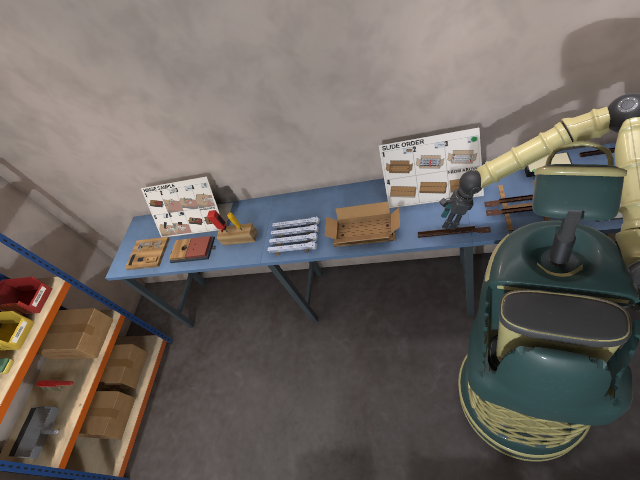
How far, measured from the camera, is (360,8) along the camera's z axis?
1.334 metres

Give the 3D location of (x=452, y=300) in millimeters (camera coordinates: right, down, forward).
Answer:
(795, 363, 2346)

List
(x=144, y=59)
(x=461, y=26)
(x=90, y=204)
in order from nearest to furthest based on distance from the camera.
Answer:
(x=461, y=26) → (x=144, y=59) → (x=90, y=204)

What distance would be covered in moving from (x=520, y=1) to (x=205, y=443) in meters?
2.608

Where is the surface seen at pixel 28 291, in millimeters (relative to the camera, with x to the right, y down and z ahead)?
(-1582, 279, 2122)

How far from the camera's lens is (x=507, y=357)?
3.197 feet

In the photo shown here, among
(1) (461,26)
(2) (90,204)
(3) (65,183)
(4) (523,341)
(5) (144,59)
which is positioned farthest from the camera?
(2) (90,204)

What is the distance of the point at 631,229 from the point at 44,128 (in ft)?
7.925

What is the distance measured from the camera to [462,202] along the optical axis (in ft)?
4.849

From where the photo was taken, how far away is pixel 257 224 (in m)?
2.084

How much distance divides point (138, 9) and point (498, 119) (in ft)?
4.788

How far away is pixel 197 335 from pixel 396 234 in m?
1.736

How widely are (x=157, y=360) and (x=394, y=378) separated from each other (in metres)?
1.594

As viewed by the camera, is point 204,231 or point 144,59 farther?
point 204,231

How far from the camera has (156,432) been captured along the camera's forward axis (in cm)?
245.8

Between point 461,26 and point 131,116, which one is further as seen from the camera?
point 131,116

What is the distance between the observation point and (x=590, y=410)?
1027mm

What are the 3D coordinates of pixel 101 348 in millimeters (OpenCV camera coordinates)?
(-1284, 637, 2298)

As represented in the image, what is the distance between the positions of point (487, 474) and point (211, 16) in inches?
89.05

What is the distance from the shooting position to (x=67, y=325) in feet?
7.431

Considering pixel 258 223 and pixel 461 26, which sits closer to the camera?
pixel 461 26

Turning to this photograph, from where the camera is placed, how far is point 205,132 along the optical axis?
185.0 centimetres

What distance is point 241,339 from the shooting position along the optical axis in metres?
2.651
